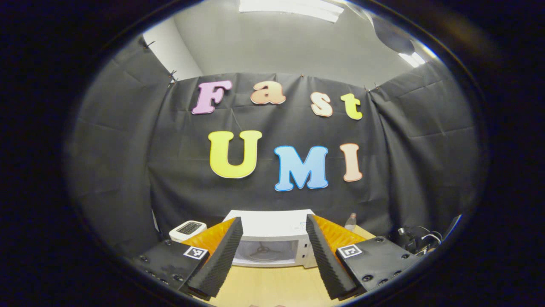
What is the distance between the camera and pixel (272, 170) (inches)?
Somewhere near 33.1in.
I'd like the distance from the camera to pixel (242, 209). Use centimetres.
77.5cm from the camera.
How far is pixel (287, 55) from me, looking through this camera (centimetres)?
Its depth is about 169.9cm.
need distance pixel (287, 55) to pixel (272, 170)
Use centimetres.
Just about 226.4cm.
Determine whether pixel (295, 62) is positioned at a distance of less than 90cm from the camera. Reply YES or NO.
NO
